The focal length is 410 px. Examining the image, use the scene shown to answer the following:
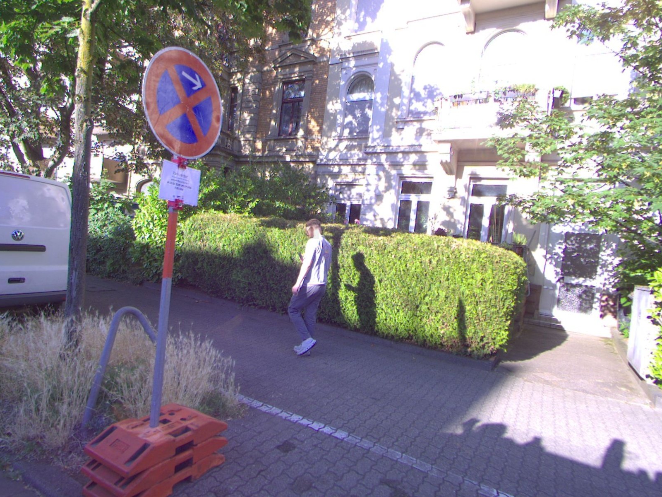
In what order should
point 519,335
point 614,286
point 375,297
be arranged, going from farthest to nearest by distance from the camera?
point 614,286 → point 519,335 → point 375,297

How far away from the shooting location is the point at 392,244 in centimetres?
628

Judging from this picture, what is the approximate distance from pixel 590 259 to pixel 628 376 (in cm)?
495

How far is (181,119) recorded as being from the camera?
2321 millimetres

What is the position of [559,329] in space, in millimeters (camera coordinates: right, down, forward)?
(5669, 1943, 10401)

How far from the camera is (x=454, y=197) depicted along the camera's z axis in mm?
12097

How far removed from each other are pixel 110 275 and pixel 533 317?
10988 mm

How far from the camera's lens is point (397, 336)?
6.52 metres

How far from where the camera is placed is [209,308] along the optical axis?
7994 mm

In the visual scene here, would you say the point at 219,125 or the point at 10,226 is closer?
the point at 219,125

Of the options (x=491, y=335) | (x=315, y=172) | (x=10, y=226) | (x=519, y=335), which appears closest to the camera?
(x=10, y=226)

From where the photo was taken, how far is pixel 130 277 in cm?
968

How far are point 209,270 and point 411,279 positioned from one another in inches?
168

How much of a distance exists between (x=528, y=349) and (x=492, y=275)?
2995mm

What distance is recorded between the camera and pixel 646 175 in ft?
15.9

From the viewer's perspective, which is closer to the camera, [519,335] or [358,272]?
[358,272]

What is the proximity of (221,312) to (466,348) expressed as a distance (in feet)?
14.4

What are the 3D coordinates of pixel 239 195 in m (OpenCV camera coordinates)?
(-2.32, -1.29, 10.30)

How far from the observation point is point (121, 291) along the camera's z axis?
8741 millimetres

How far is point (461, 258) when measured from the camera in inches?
229

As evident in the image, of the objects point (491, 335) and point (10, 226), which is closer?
point (10, 226)

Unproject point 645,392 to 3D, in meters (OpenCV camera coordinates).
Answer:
(4.16, 1.84, 5.58)

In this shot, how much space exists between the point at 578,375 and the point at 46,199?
25.8ft
